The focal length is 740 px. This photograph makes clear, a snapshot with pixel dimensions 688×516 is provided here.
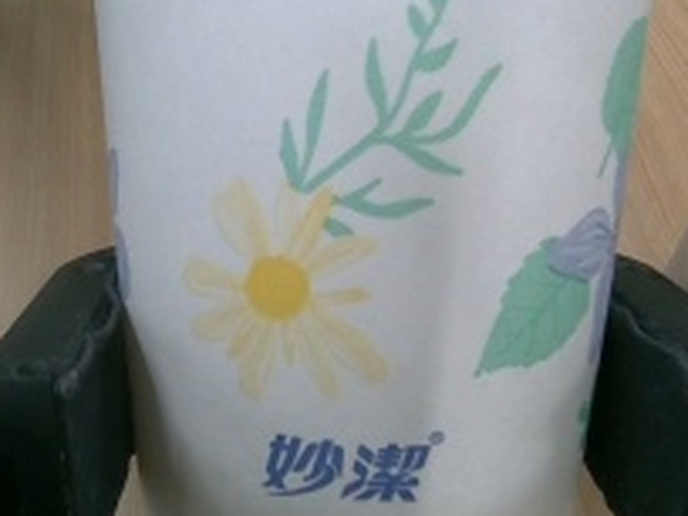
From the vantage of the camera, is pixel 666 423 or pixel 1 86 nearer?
pixel 666 423

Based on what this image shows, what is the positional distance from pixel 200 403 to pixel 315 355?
0.046 ft

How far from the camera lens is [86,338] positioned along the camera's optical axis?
0.070 metres

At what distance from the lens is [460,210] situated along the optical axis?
0.206 feet

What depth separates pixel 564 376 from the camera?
0.074 m

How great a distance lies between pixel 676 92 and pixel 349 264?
275 millimetres

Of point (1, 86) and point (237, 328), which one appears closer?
point (237, 328)

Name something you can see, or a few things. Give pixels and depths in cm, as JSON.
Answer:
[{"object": "cup", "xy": [369, 224], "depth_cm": 6.3}]

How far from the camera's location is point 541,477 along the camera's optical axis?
0.077m

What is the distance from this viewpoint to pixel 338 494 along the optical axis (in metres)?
0.071

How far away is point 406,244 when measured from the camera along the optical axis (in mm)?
63

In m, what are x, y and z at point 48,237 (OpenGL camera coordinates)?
(-0.111, 0.008, -0.268)

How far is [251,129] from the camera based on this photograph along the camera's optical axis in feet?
0.200

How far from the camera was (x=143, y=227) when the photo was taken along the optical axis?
0.230ft

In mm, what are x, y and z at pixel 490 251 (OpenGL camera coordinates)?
(13, 1, -65)

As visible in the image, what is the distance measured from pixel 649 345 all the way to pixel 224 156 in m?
0.047

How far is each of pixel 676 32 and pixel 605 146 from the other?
0.287 m
